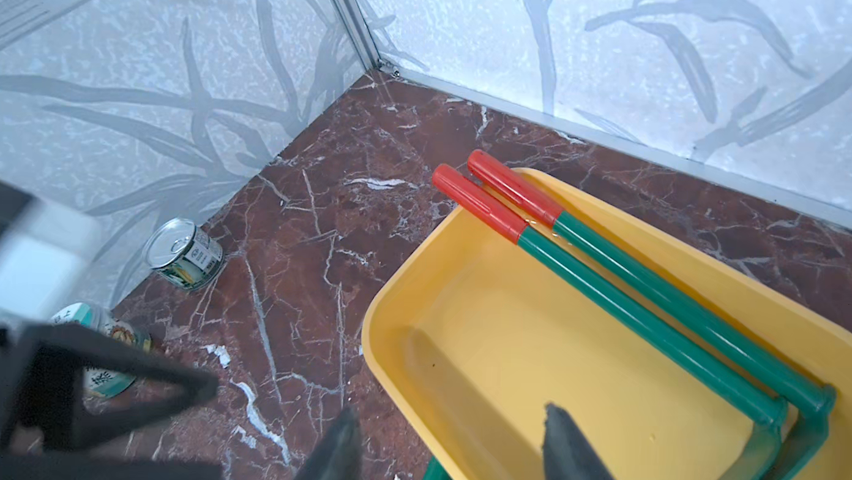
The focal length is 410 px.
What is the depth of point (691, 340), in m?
0.366
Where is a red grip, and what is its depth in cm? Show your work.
Location: (448, 179)
Edge pixels: (435, 171), (521, 233)
Apparent span = √((521 − 435)² + (233 − 171)²) = 106 px
Physical span ≈ 10.8 cm
Distance from the camera = focal length × physical span / apparent span = 410 × 10.8 / 106 = 41.8 cm
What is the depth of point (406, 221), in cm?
54.5
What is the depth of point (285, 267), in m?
0.554
